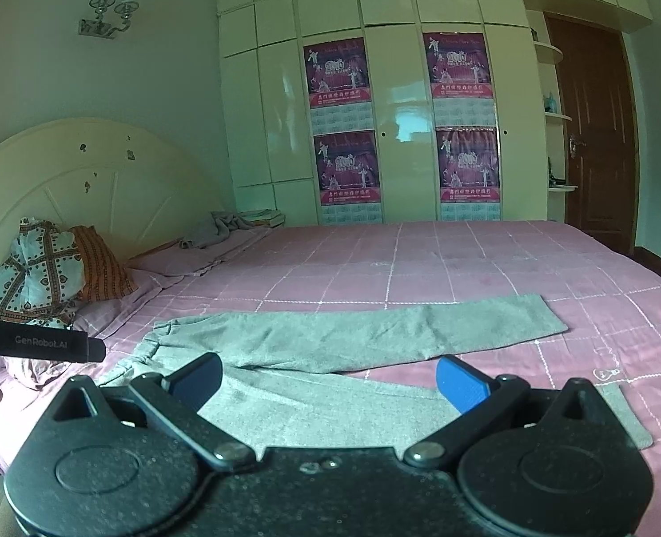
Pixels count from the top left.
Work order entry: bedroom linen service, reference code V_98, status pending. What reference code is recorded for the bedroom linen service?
The recorded reference code is V_98.

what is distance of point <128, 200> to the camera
About 1.19 meters

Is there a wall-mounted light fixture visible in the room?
Yes, a light fixture is mounted on the wall.

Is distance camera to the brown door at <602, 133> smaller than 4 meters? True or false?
True

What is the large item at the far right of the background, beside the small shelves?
A brown door

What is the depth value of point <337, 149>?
About 1.91 meters

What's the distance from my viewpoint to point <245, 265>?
About 1.09 meters

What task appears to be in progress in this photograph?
Folding a pair of trousers

